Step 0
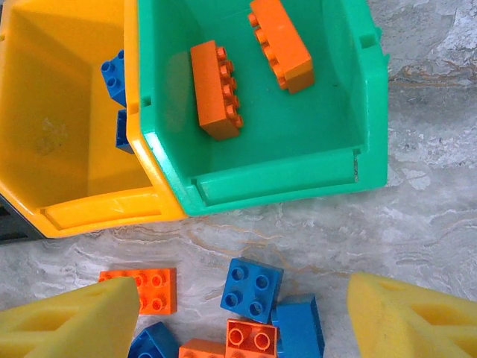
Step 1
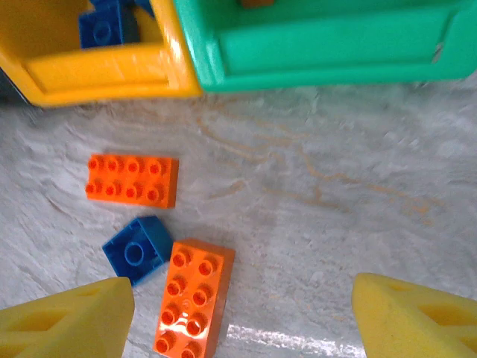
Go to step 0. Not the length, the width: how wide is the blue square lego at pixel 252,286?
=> 3.3cm
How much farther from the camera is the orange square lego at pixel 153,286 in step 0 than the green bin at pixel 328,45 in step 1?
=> 8.3cm
